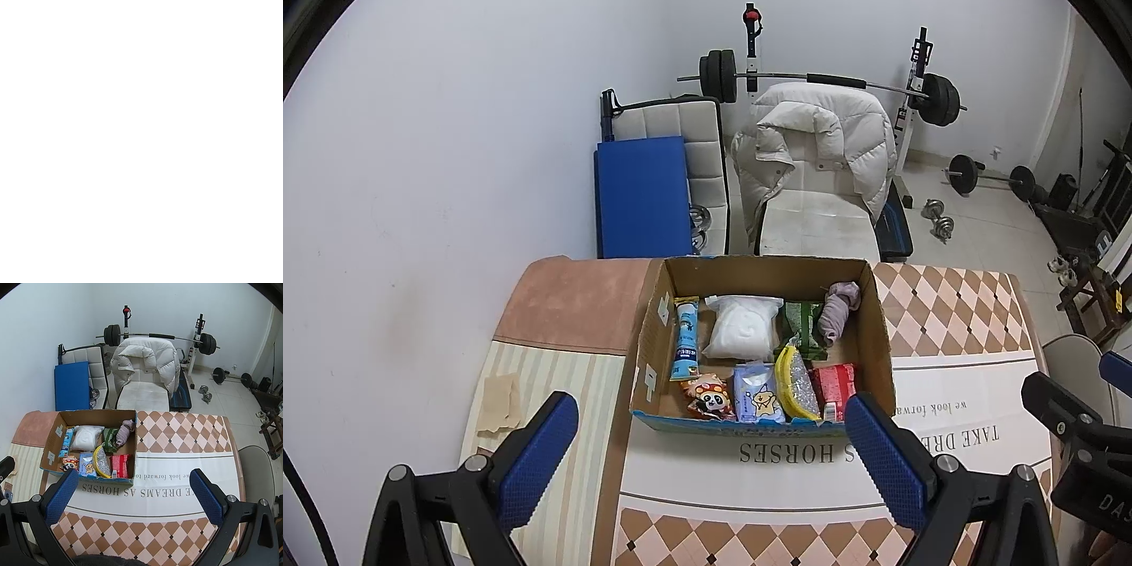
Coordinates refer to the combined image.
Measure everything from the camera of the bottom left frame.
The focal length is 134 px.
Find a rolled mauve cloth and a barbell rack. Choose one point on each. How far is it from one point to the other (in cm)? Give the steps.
Rolled mauve cloth: at (124, 432), depth: about 49.8 cm
Barbell rack: at (156, 336), depth: about 138.4 cm
Offset in the image plane: about 125.8 cm
Depth offset = 138.4 - 49.8 = 88.6 cm
Total distance = sqrt(offset in the image plane^2 + depth offset^2) = sqrt(125.8^2 + 88.6^2) = 153.9 cm
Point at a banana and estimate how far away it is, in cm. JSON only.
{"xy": [97, 464], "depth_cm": 42.8}
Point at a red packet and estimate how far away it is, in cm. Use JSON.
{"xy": [120, 464], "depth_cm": 44.1}
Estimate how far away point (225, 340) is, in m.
1.43
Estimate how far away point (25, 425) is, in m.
0.59
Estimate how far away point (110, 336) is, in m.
1.31
